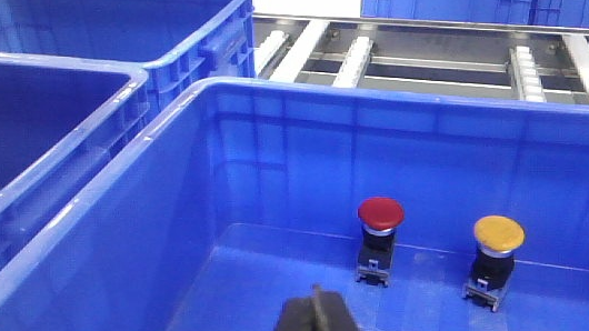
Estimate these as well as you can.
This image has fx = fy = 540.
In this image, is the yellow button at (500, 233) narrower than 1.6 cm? No.
